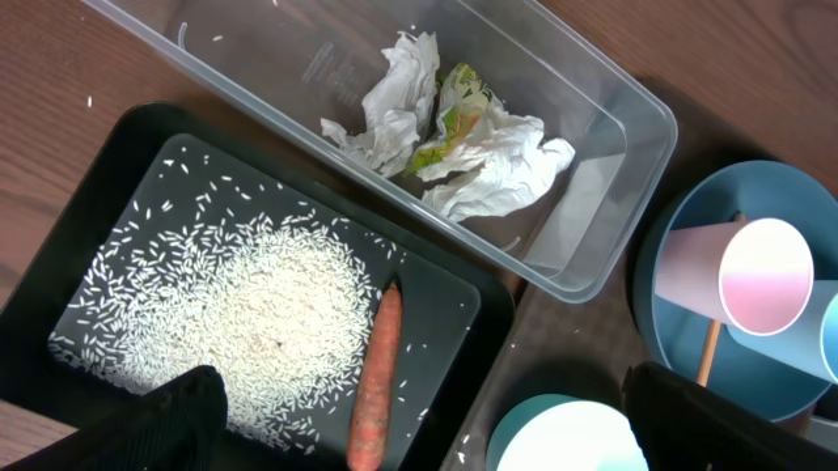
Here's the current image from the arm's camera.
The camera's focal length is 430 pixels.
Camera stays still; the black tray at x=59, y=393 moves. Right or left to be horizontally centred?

right

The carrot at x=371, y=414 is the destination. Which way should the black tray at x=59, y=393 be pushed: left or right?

right

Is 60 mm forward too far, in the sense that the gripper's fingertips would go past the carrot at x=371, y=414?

no

